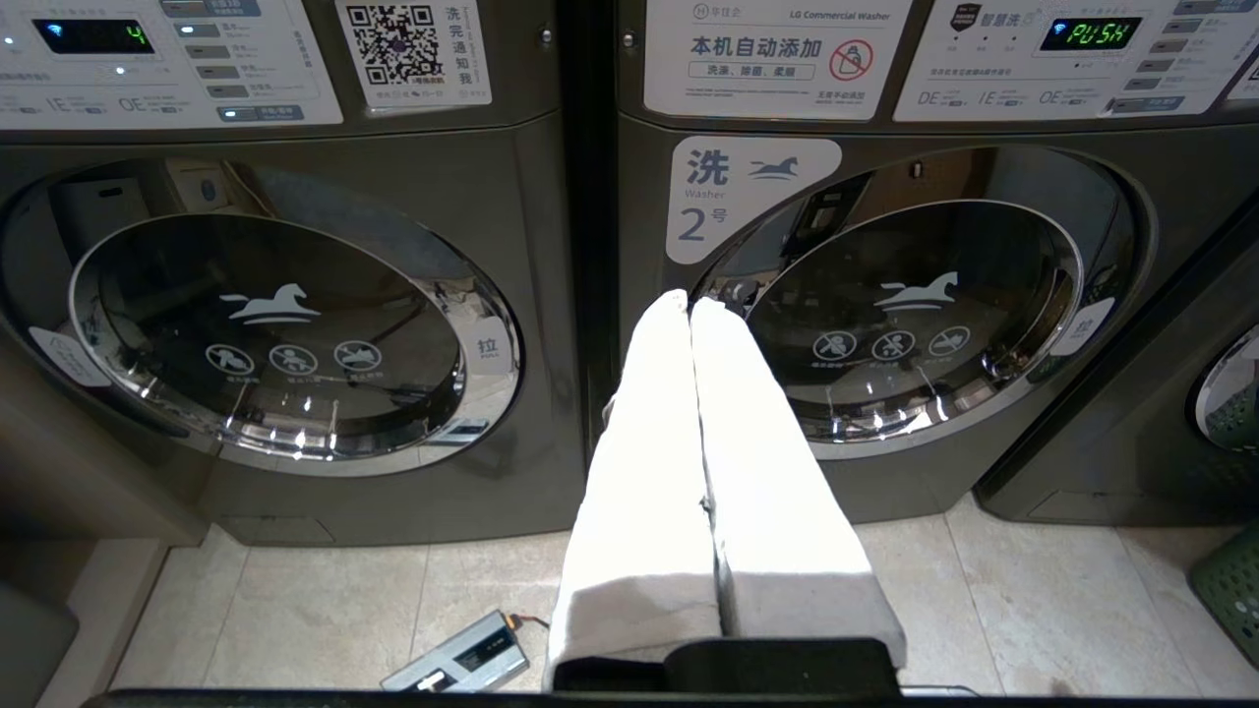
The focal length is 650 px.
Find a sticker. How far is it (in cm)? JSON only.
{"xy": [749, 57], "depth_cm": 49.5}
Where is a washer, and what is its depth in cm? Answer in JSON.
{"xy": [932, 175], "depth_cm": 59.9}
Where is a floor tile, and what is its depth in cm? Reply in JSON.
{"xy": [1073, 625], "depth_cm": 114.0}
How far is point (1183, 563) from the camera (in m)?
1.214
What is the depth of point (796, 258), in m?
0.677
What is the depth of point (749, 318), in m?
0.742
